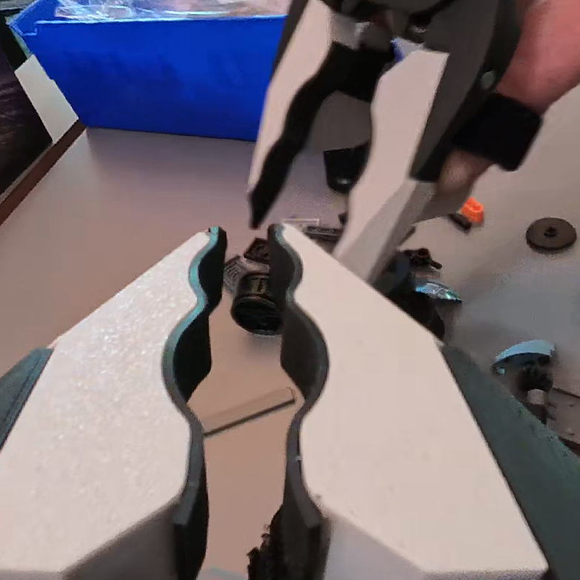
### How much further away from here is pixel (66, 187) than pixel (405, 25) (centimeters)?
26.1

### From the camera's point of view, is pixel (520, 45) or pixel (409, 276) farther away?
pixel (409, 276)

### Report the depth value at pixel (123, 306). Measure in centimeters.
10.3

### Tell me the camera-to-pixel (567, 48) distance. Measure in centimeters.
20.9

